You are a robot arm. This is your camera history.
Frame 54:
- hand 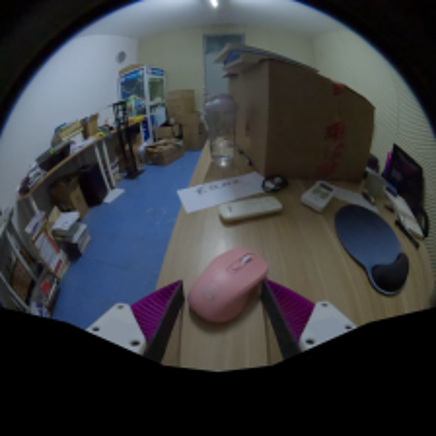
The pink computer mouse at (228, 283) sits 17 centimeters from the camera.
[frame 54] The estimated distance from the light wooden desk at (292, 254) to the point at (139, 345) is 24 centimeters.
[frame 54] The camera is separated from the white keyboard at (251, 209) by 30 centimeters.
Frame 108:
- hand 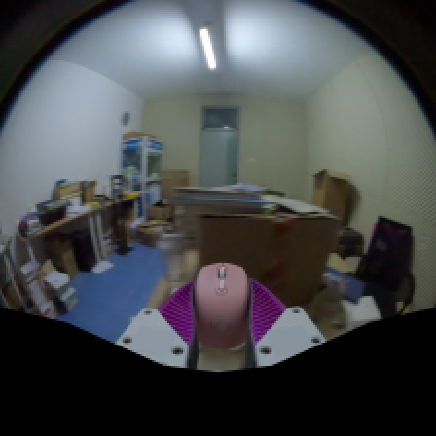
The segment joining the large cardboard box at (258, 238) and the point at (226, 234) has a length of 8 centimeters.
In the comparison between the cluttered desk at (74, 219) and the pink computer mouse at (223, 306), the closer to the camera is the pink computer mouse.
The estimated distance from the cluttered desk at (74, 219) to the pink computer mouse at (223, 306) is 205 centimeters.
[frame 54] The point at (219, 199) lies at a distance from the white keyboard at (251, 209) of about 8 centimeters.
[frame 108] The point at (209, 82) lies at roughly 277 centimeters from the camera.
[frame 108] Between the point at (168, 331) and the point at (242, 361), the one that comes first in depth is the point at (168, 331).
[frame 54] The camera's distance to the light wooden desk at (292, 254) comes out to 24 centimeters.
